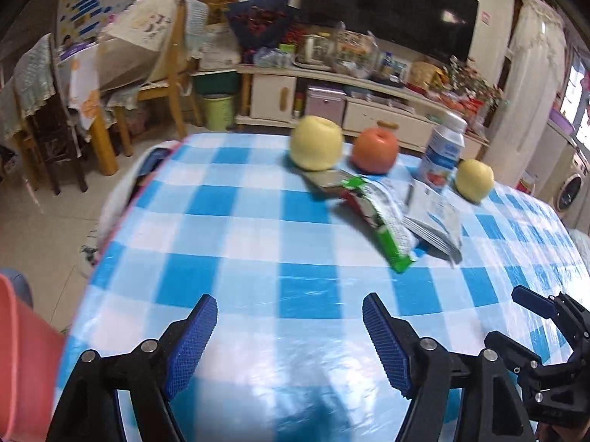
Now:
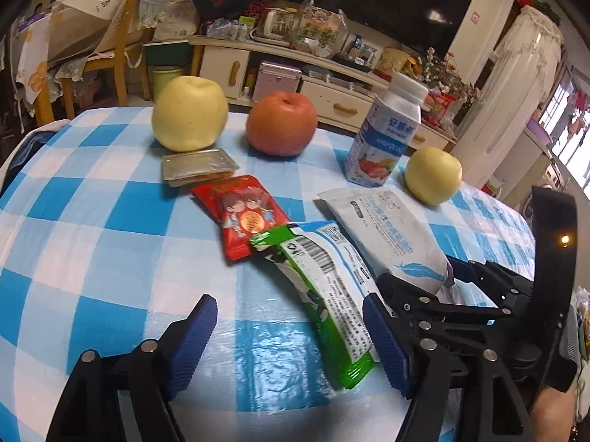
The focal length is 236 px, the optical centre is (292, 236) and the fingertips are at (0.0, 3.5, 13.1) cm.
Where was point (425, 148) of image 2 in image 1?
[467, 160]
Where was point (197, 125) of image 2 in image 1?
[327, 152]
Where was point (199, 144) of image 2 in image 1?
[329, 165]
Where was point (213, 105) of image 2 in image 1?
[338, 138]
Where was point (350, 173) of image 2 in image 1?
[422, 183]
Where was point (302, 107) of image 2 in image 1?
[390, 139]
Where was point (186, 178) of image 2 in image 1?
[332, 187]
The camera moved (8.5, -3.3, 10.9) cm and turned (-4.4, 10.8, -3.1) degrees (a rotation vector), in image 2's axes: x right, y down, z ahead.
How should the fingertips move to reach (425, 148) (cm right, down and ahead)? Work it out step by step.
Match in image 1: (467, 160)
Lens distortion: too large to triangulate
Depth ~ 25.3 cm
Right of the camera ~ 17.2 cm
Down from the camera ~ -11.3 cm
Offset = (right, down, depth) - fingertips = (17.2, -11.3, 25.3) - (0.0, 3.5, 13.1) = (17.2, -14.8, 12.2) cm
Between the fingers? no
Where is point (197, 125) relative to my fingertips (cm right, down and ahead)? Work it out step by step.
Match in image 1: (327, 152)
Lens distortion: too large to triangulate
Depth ~ 18.1 cm
Right of the camera ~ -8.5 cm
Down from the camera ~ -9.9 cm
Offset = (right, down, depth) - fingertips = (-8.5, -9.9, 18.1) - (0.0, 3.5, 13.1) = (-8.5, -13.4, 5.0) cm
Between the fingers? no
